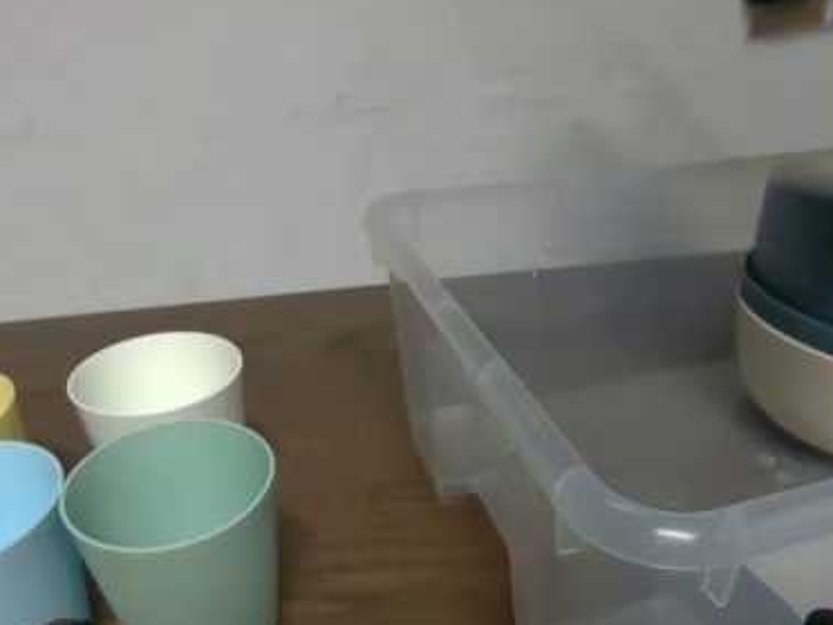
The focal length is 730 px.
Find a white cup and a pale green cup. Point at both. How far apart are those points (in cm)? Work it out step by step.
White cup: at (164, 379), depth ≈ 36.5 cm
Pale green cup: at (169, 505), depth ≈ 31.0 cm
Difference in the image plane ≈ 5.9 cm
Depth difference = 36.5 − 31.0 = 5.5 cm
Total distance = √(difference in the image plane² + depth difference²) = √(5.9² + 5.5²) = 8.1 cm
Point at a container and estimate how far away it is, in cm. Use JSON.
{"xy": [690, 529], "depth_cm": 16.3}
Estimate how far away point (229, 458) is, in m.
0.30
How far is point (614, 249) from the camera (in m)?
0.42
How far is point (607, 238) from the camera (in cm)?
41.2
